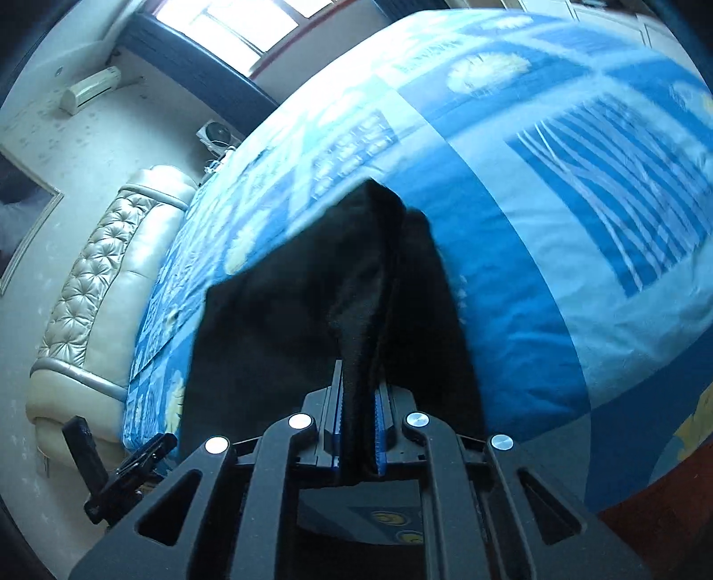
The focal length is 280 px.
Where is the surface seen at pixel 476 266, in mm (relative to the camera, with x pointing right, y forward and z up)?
(72, 157, 21)

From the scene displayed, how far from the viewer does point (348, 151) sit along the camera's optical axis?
333mm

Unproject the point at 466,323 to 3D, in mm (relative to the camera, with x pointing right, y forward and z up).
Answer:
(61, 148, -13)

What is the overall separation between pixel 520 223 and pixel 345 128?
0.357m

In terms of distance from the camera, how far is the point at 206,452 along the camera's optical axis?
5.8 centimetres

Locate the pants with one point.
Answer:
(356, 290)

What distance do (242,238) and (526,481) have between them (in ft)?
1.637

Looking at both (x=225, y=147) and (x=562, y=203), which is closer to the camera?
(x=562, y=203)

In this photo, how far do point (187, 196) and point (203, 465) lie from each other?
2.007 m

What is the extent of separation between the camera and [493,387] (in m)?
0.124

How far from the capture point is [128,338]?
933 mm

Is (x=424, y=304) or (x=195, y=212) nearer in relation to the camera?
(x=424, y=304)

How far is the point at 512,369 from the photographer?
12.1 cm

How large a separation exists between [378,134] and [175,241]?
1.448 metres

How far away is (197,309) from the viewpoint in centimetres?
47.0

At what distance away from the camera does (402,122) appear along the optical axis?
0.924ft

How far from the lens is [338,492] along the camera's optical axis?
0.177 metres

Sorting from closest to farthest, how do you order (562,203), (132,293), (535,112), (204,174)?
(562,203) < (535,112) < (132,293) < (204,174)
